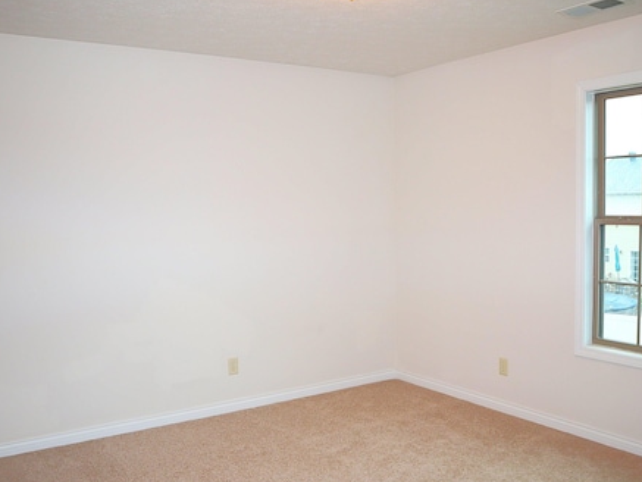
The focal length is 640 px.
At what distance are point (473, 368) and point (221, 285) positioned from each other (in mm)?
1967

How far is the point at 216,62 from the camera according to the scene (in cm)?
455

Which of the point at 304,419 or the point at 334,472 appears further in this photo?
the point at 304,419

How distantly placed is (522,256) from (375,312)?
147 cm

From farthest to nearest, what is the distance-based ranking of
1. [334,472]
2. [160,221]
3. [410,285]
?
[410,285] > [160,221] > [334,472]

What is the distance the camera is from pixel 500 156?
4.46m

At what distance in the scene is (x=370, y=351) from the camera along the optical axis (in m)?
5.37

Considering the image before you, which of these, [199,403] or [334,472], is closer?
[334,472]

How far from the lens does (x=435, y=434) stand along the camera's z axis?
4.12 m

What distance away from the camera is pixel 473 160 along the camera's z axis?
15.3 feet

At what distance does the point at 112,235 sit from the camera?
423 cm

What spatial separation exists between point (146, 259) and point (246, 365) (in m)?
1.09

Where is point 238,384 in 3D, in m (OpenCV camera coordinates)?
(-0.60, 1.06, 4.73)

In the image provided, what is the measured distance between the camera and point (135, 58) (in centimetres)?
427

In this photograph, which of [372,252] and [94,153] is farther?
[372,252]

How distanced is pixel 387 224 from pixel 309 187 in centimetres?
82

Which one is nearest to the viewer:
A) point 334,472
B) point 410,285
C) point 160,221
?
point 334,472

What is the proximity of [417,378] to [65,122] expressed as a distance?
3.26m

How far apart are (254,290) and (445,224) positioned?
1.55 meters

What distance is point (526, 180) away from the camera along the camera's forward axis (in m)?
4.29

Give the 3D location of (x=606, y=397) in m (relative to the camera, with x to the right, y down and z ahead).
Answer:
(1.75, 0.96, 3.88)

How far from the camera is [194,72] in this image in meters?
4.48

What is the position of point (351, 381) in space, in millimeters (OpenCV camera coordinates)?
(254, 1151, 5248)
